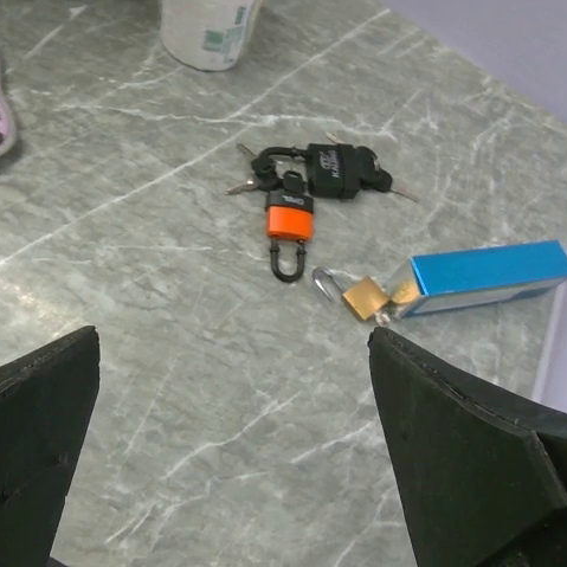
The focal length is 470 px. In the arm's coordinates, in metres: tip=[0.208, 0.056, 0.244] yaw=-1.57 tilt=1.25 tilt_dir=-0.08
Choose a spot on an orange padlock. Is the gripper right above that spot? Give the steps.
Orange padlock: pixel (289, 225)
Spot straight below the gripper: (176, 410)
Error right in the image ≈ 0.092 m
Error up in the image ≈ 0.167 m
Image right, in the arm's axes = (cos(yaw), sin(yaw)) = (cos(-1.57), sin(-1.57)) = (0.001, -1.000)
Image up, in the arm's axes = (-sin(yaw), cos(yaw)) = (1.000, 0.001)
Move = error right × image right + error up × image up = 0.092 × (0.001, -1.000) + 0.167 × (1.000, 0.001) = (0.167, -0.092) m
Target = tip + move = (0.208, 0.056) + (0.167, -0.092) = (0.375, -0.036) m
Distance to move = √(0.167² + (-0.092)²) = 0.191 m
Lined up (within 0.02 m)? 0.191 ≥ 0.02, so no
